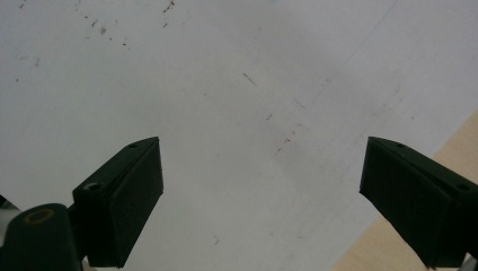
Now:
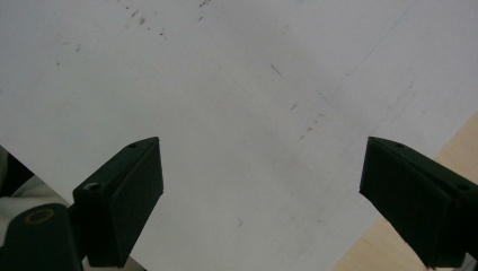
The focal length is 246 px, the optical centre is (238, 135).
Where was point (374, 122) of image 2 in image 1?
[358, 131]
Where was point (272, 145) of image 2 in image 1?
[247, 158]
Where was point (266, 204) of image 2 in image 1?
[243, 221]
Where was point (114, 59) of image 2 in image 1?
[76, 73]
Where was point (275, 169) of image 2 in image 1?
[251, 184]
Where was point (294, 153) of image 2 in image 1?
[271, 166]
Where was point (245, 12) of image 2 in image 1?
[213, 16]
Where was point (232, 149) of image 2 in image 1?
[205, 164]
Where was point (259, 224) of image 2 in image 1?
[237, 241]
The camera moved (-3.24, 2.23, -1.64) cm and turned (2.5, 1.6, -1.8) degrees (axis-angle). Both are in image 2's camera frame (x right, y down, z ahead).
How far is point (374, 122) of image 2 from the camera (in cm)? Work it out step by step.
Match in image 1: (358, 131)
Lens distortion: small
Corrected for the turn = (358, 131) rotated by (-2.5, -1.6, 1.8) degrees = (350, 145)
Shift in x = 350 - 374 = -24 px
Pixels from centre = 350 - 238 = 112 px
Depth = (focal length * move right - pixels from centre * move ahead) / shift = (246 * (-3.24) - 112 * (-1.64)) / (-24) = (-797.04 - (-183.68)) / (-24) = -613.36 / (-24) = 25.6 cm
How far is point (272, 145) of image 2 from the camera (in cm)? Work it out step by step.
Match in image 1: (247, 158)
Lens distortion: small
Corrected for the turn = (247, 158) rotated by (-2.5, -1.6, 1.8) degrees = (239, 169)
Shift in x = 239 - 272 = -33 px
Pixels from centre = 239 - 238 = 1 px
Depth = (focal length * move right - pixels from centre * move ahead) / shift = (246 * (-3.24) - 1 * (-1.64)) / (-33) = (-797.04 - (-1.64)) / (-33) = -795.4 / (-33) = 24.1 cm
